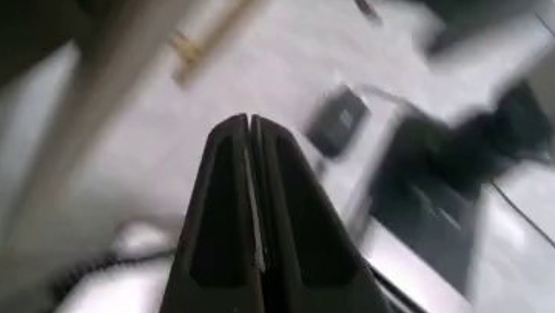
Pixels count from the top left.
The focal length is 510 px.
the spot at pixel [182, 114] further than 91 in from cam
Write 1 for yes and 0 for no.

0

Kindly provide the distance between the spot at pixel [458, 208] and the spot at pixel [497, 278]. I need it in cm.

83.1 cm

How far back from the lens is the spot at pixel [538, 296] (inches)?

54.5 in

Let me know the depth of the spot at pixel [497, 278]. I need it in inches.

50.8 in

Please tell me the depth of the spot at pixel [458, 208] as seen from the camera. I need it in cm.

56.8 cm

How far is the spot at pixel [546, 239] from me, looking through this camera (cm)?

152.5 cm

